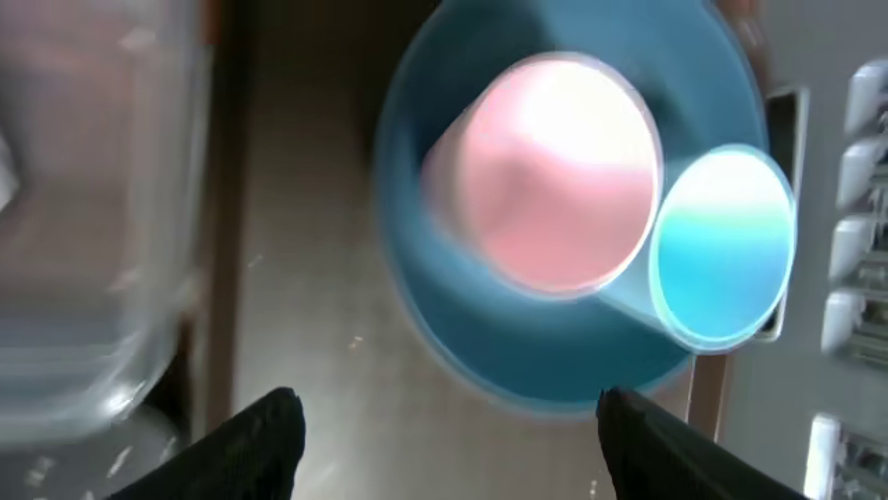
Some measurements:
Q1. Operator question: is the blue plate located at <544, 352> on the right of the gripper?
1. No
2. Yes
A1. 2

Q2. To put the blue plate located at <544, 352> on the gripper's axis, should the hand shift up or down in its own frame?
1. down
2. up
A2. 1

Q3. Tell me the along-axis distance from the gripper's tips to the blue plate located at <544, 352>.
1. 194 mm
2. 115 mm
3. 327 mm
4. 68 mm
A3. 2

